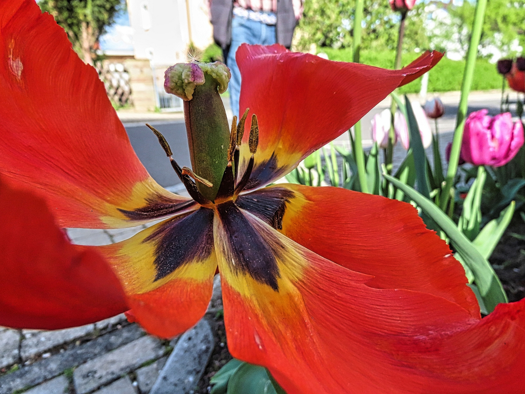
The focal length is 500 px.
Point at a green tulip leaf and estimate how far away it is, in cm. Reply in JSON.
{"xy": [462, 247], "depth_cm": 34.4}
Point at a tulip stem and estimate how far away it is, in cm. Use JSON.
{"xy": [394, 105], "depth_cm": 48.4}
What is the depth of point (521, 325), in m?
0.194
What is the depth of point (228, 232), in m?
0.235
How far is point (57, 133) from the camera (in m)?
0.227
